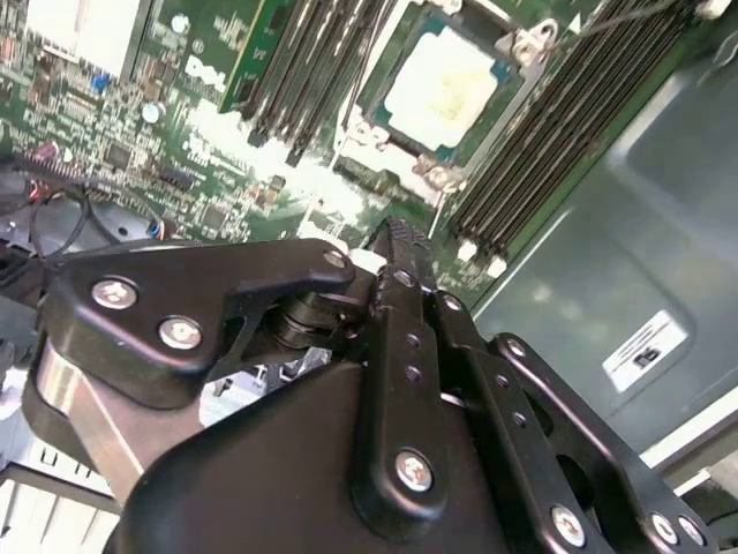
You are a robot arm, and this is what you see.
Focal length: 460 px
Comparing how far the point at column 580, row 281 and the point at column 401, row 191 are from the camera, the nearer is the point at column 580, row 281.
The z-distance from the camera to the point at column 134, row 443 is 2.4 inches.
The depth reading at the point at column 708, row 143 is 7.2 inches.
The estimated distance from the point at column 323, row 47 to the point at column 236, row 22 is 1.6 inches.
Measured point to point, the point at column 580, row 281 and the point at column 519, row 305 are 1.6 inches apart.
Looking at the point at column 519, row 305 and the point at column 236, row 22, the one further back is the point at column 519, row 305.
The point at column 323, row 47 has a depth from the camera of 8.4 inches.
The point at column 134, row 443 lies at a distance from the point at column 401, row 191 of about 8.2 inches.
